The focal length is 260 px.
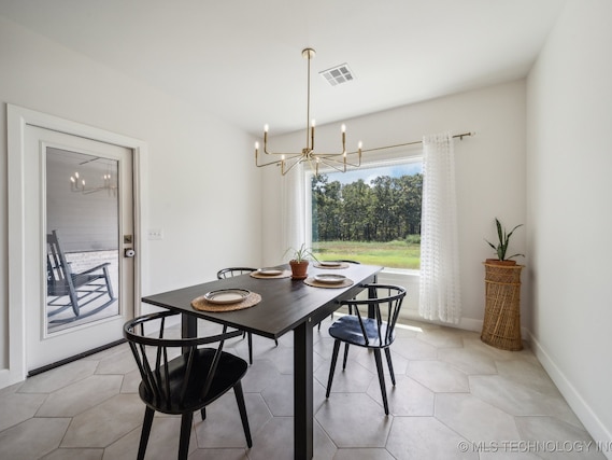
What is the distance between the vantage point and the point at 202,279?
341 cm

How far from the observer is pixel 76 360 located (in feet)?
7.54

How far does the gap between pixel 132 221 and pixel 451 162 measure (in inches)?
138

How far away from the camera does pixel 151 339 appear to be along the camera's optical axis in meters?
1.01

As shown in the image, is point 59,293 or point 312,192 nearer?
point 59,293

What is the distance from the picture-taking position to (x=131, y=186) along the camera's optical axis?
8.94 feet

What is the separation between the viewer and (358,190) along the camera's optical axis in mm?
3728

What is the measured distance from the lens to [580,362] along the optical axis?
159cm

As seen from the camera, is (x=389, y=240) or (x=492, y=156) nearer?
(x=492, y=156)

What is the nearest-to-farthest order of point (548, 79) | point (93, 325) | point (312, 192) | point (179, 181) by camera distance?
1. point (548, 79)
2. point (93, 325)
3. point (179, 181)
4. point (312, 192)

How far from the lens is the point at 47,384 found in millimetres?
1959

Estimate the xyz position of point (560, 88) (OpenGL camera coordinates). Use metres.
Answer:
(1.88, 1.04, -1.87)

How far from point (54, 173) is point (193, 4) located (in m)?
1.81

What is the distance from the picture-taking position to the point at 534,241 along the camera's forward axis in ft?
7.88

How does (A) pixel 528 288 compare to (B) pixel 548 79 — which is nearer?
(B) pixel 548 79

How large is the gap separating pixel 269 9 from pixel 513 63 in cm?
226

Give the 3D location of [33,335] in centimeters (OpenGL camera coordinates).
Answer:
(-222, -86, -211)

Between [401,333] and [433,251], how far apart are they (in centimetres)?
99

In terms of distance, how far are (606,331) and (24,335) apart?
385 cm

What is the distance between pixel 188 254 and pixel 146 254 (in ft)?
1.70

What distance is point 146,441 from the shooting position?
1.22 meters

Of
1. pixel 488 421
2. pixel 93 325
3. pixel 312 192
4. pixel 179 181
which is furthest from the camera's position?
pixel 312 192

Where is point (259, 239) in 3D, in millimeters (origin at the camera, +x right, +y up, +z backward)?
(-784, -164, -4360)
